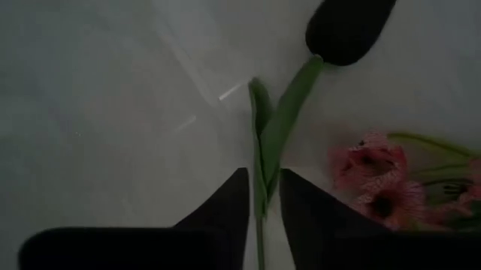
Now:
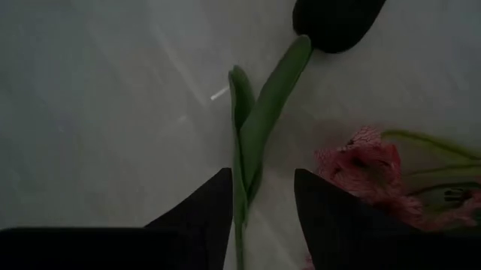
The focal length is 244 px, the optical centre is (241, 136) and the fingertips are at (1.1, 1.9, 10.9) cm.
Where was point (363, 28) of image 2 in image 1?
[368, 43]
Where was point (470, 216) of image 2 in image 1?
[466, 207]
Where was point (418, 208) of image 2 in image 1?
[420, 199]
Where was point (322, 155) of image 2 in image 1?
[334, 154]
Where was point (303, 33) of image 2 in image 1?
[316, 52]
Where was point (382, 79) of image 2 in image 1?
[388, 87]
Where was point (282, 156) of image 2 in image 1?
[297, 154]
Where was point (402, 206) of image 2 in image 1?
[407, 198]
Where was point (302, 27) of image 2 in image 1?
[314, 46]
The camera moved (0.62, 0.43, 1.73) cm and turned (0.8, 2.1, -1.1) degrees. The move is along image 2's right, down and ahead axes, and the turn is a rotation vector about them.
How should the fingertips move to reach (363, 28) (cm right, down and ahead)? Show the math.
Same point in image 1: (368, 43)
Lens distortion: small
Without the rotation = (368, 43) rotated by (-0.8, -2.1, 1.1) degrees = (358, 51)
Parallax in y = 51 - 28 = 23 px
Pixels from centre = 51 - 136 = -85 px
Depth = (focal length * move down - pixels from centre * move ahead) / parallax = (244 * 0.43 - (-85) * 1.73) / 23 = (104.92 - (-147.05)) / 23 = 251.97 / 23 = 11.0 cm
Right of the camera: about 5.6 cm
Down from the camera: about -5.0 cm
From the fingertips = (right, down, depth) - fingertips = (5.6, -5.0, 11.0) - (1.1, 1.9, 10.9) = (4.5, -6.9, 0.1) cm
Is that point where the fingertips would close? no
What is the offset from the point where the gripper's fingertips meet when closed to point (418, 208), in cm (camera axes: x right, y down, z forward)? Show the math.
Same point in image 1: (420, 199)
Lens distortion: small
Without the rotation = (420, 199) rotated by (-0.8, -2.1, 1.1) degrees = (406, 204)
Parallax in x = 406 - 418 = -12 px
Pixels from centre = 406 - 241 = 165 px
Depth = (focal length * move right - pixels from centre * move ahead) / parallax = (244 * 0.62 - 165 * 1.73) / (-12) = (151.28 - 285.45) / (-12) = -134.17 / (-12) = 11.2 cm
Right of the camera = (x - centre x) * depth / focal length = (418 - 241) * 11.2 / 244 = 8.1 cm
Down from the camera = (y - centre y) * depth / focal length = (208 - 136) * 11.2 / 244 = 3.3 cm
From the fingertips = (right, down, depth) - fingertips = (8.1, 3.3, 11.2) - (1.1, 1.9, 10.9) = (7.0, 1.4, 0.3) cm
Is that point where the fingertips would close? no
